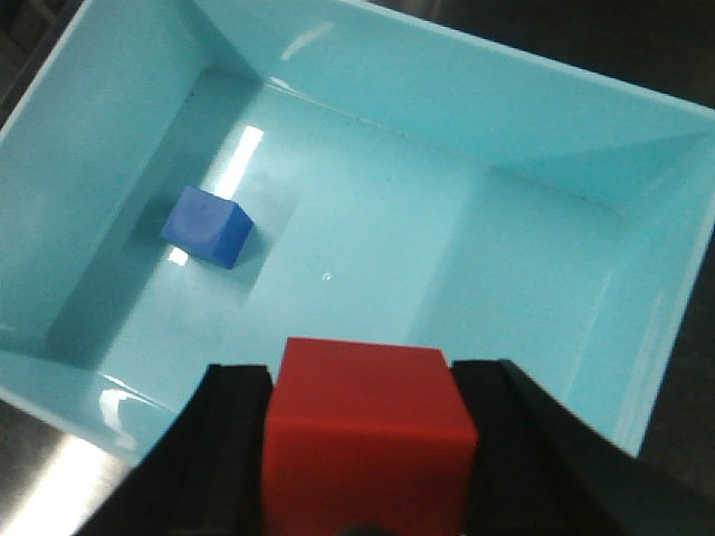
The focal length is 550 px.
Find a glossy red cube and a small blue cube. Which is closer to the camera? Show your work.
Glossy red cube: pixel (363, 385), depth: about 10.0 cm
Small blue cube: pixel (207, 227), depth: about 32.2 cm
Compare the depths: 10.0 < 32.2
Closer to the camera: glossy red cube
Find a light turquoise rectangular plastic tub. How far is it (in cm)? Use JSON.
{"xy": [67, 146], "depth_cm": 31.1}
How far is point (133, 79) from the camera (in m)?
0.337
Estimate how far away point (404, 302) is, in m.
0.331
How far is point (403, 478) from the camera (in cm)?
9.0
